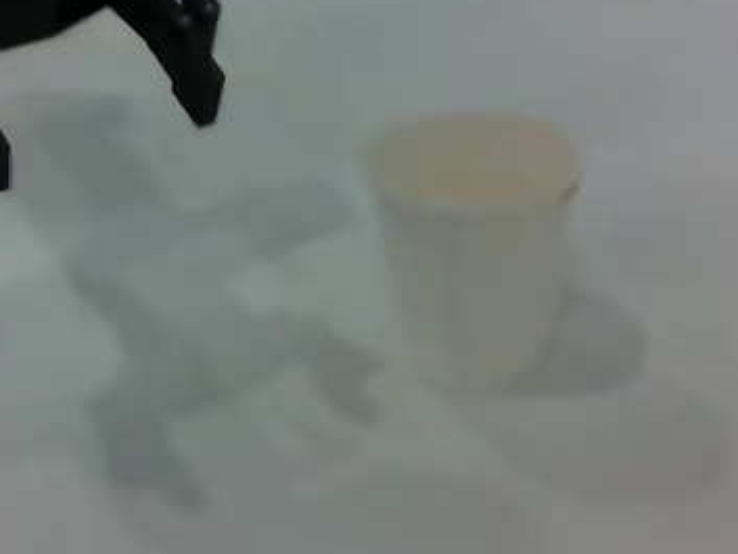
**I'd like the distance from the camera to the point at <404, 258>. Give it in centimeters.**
Close to 42.9 centimeters.

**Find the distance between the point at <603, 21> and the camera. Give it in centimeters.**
It's about 72.0 centimeters away.

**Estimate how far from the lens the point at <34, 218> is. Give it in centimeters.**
It's about 57.3 centimeters away.

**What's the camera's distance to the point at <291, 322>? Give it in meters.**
That's 0.494 meters.

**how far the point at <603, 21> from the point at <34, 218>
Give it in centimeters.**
I get 33.8 centimeters.

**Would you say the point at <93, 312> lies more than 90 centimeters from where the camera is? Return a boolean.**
false

